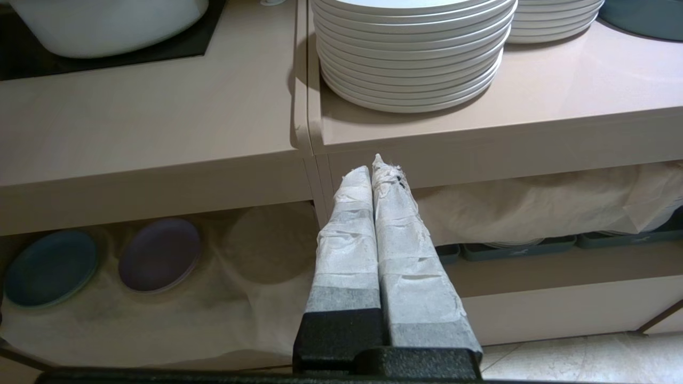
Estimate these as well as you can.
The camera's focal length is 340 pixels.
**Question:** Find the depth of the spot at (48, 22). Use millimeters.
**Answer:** 548

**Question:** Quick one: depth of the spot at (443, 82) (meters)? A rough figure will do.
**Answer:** 0.38

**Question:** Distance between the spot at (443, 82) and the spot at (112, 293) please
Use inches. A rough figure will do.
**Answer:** 33

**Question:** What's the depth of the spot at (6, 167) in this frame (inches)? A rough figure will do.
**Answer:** 16

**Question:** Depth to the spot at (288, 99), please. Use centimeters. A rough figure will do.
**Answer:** 46

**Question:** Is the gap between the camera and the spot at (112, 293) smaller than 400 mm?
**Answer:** No.

